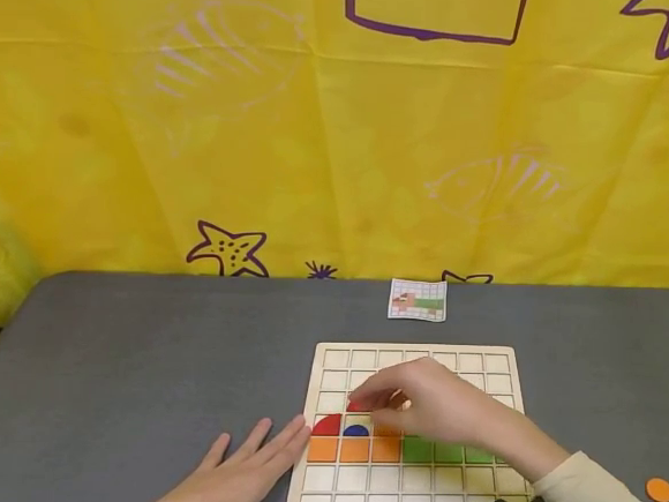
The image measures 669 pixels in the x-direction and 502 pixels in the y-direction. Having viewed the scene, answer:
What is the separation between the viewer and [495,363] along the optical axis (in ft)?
1.865

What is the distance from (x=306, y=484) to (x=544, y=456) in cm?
21.8

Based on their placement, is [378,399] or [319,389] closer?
[378,399]

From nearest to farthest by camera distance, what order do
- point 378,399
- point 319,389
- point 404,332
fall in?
point 378,399, point 319,389, point 404,332

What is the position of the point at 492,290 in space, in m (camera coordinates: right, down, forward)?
(0.203, 0.057, 0.674)

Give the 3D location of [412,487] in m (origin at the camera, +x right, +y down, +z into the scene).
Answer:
(0.068, 0.238, 0.464)

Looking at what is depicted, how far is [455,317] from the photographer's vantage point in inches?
24.99

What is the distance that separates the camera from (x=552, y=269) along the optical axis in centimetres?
65.7

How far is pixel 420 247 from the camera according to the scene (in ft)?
2.128

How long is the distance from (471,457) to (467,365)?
12.0 centimetres

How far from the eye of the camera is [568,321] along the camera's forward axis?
617mm

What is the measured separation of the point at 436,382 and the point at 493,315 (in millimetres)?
238

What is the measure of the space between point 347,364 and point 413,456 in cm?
13.9

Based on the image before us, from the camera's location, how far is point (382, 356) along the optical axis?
586mm

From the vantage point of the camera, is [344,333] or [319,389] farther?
[344,333]

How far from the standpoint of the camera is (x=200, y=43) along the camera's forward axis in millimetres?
519

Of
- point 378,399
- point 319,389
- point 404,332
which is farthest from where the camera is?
point 404,332

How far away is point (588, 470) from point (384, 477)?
0.627 feet

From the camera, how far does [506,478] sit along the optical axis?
0.461 metres

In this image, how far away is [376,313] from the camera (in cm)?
64.9

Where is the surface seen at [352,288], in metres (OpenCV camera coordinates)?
(0.023, 0.053, 0.692)

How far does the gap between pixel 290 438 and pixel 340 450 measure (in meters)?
0.048
